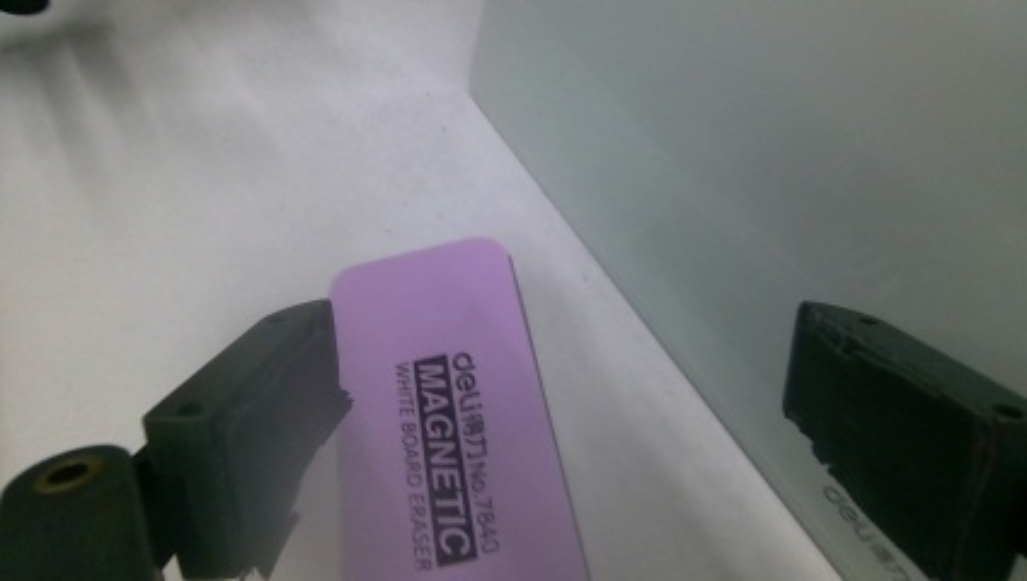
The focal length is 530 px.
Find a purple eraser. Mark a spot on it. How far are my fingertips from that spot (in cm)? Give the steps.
Where the fingertips would meet: pixel (554, 320), depth ≈ 11.2 cm
Purple eraser: pixel (454, 502), depth ≈ 11.2 cm
Forward = object depth - fingertip depth = 11.2 - 11.2 = 0.0 cm
Right of the fingertips ≈ -2.1 cm
Down from the fingertips ≈ 3.9 cm
Total distance = √(forward² + right² + down²) = √(0.0² + (-2.1)² + 3.9²) = 4.4 cm
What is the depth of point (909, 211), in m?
0.092
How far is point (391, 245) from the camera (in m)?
0.181
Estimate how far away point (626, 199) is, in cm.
15.2
